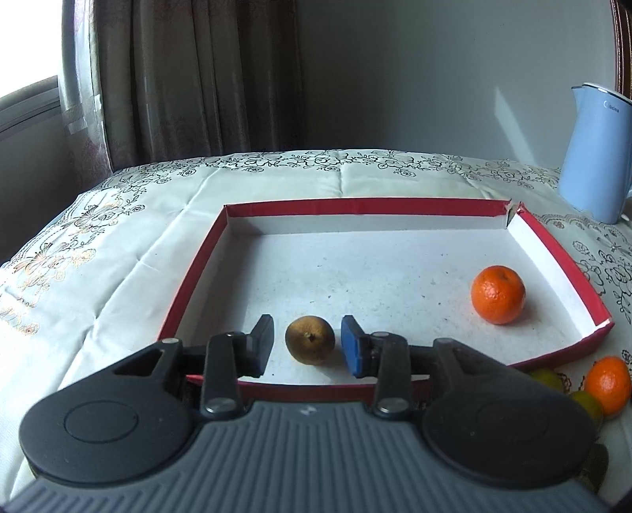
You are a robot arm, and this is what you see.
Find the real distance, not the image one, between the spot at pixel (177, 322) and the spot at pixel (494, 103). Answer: Around 43.2 inches
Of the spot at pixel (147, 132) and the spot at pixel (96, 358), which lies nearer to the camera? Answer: The spot at pixel (96, 358)
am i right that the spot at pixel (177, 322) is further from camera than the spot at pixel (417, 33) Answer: No
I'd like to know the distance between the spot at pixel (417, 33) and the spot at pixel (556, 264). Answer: Around 39.3 inches
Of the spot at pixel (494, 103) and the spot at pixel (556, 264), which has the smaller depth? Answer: The spot at pixel (556, 264)
